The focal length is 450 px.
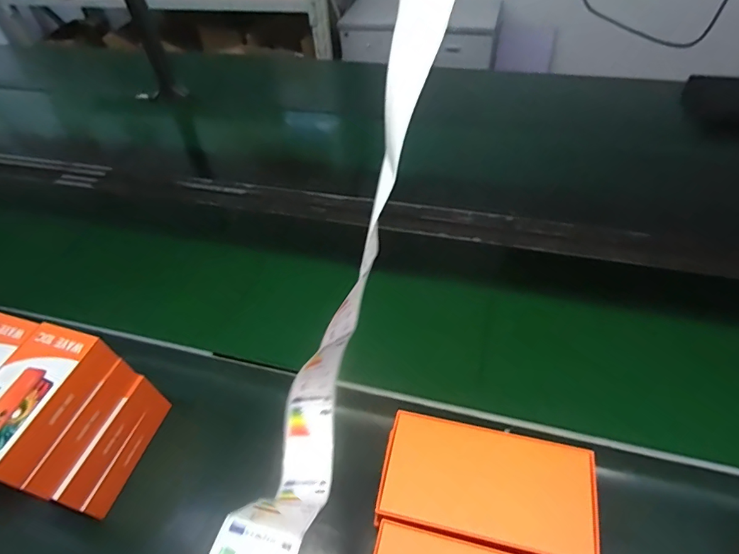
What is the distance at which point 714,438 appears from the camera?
72.3cm

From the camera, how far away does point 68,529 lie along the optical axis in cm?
85.2

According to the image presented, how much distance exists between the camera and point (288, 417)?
51.6 cm

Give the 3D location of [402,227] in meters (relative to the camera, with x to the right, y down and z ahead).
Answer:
(0.078, -0.116, 1.054)

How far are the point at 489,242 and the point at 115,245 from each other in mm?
1023

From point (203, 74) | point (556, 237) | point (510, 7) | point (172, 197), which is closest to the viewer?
point (556, 237)

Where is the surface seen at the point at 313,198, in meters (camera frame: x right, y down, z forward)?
(-0.137, -0.196, 1.132)

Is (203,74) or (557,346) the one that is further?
(203,74)

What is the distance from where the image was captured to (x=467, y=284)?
1024mm

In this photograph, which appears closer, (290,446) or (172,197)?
(290,446)

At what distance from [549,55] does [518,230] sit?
189.9 cm

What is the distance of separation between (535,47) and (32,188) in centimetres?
236.3

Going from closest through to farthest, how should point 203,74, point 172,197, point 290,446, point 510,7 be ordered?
1. point 290,446
2. point 172,197
3. point 203,74
4. point 510,7

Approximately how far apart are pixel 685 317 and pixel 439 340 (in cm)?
47.7

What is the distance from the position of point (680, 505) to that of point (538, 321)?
420 millimetres

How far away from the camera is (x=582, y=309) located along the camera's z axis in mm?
931

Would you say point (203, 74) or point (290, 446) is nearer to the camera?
point (290, 446)

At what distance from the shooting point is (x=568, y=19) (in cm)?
231.7

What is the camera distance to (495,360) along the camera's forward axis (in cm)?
99.3

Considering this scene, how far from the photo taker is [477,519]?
0.484 metres

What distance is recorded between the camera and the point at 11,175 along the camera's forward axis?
1.314 m

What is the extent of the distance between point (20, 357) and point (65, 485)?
0.583 feet

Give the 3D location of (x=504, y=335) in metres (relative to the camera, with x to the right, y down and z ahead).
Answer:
(0.298, 0.129, 0.993)
